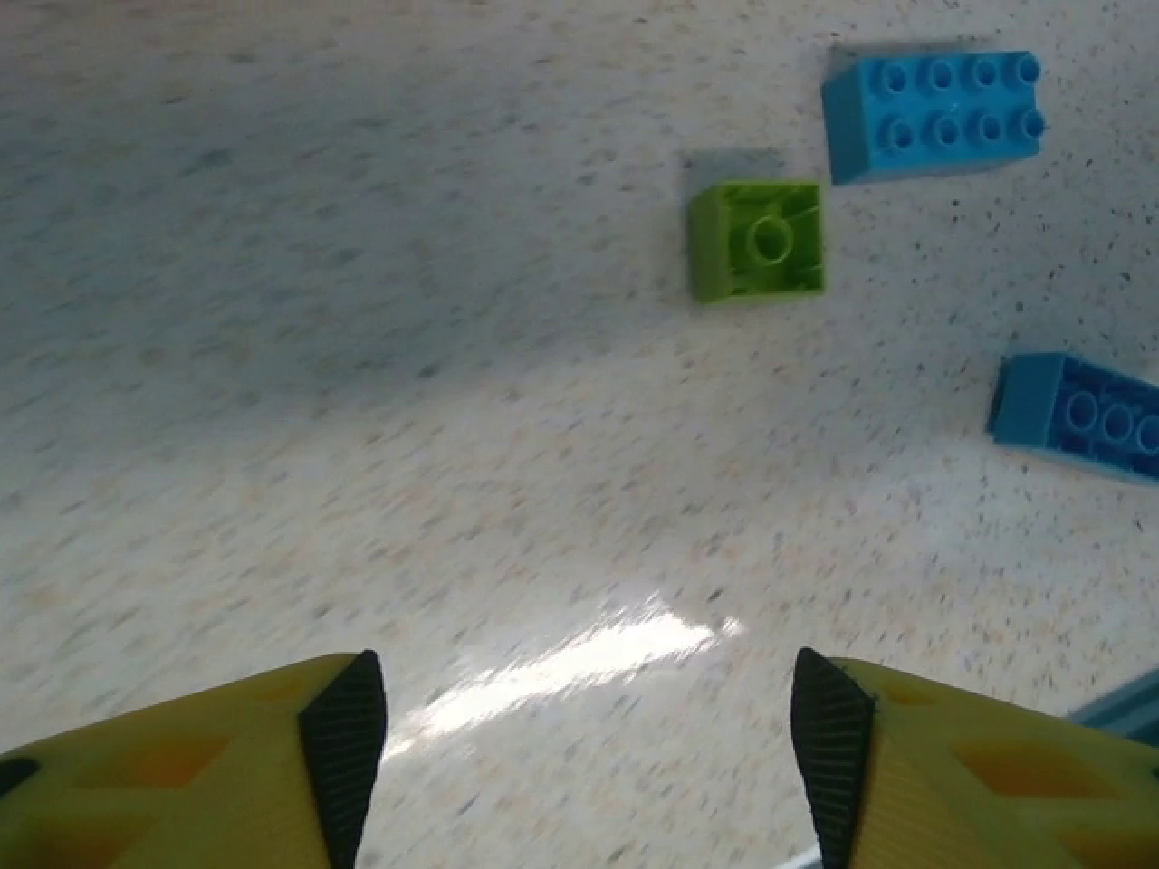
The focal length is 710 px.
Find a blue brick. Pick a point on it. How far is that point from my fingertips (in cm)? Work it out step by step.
Where the fingertips would meet: at (588, 692), depth ~ 9.3 cm
Blue brick: at (935, 113), depth ~ 20.8 cm
Ahead = object depth - fingertip depth = 20.8 - 9.3 = 11.5 cm
Right of the fingertips ~ 10.5 cm
Down from the fingertips ~ -13.0 cm
Distance = sqrt(ahead**2 + right**2 + down**2) = sqrt(11.5**2 + 10.5**2 + (-13.0)**2) = 20.3 cm
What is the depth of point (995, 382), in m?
0.243
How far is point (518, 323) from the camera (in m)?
0.198
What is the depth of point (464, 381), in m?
0.195
